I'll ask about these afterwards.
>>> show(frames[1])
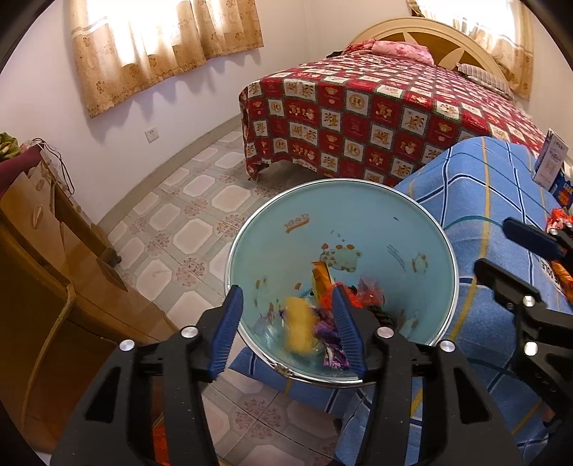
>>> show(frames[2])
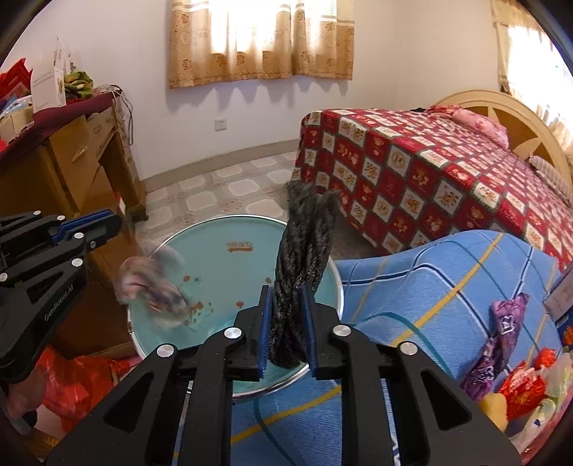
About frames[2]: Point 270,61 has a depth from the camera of 121 cm.
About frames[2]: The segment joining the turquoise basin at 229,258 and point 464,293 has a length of 31 cm.
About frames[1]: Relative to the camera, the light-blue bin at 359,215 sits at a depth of 28 cm.
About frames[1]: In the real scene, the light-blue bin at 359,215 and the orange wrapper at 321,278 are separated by 11 cm, point to point.
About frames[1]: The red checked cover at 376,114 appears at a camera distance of 60 cm.
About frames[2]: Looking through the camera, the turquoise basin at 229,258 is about 32 cm away.
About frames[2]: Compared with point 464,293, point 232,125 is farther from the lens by 132 cm.
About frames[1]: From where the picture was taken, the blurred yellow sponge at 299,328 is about 28 cm away.
